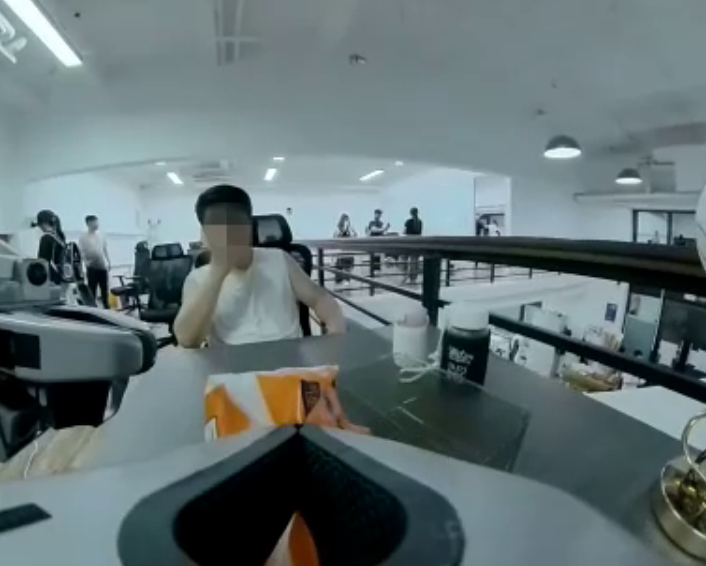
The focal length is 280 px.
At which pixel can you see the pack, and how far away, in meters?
(268, 392), 0.114 meters

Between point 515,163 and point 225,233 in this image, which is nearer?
point 225,233

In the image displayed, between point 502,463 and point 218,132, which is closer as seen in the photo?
point 502,463

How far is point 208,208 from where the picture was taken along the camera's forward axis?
897 millimetres

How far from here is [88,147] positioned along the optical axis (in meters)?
2.591

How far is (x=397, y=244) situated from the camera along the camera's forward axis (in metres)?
1.207

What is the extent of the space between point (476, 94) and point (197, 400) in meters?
4.773

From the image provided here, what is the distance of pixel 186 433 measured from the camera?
1.120 feet

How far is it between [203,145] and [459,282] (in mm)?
4742

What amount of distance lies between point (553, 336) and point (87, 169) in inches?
191.16

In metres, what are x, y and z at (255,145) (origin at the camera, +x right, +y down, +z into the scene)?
(-1.196, -1.786, 3.296)

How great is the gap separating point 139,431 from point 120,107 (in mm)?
4208

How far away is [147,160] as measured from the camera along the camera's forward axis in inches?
116.37

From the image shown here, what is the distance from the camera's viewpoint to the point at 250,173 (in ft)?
15.296

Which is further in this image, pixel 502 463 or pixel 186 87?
pixel 186 87

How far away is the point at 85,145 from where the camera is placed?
8.390ft

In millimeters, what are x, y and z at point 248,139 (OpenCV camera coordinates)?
(-1278, -1847, 3233)

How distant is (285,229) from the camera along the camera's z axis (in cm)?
123.2

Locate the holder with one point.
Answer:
(441, 403)
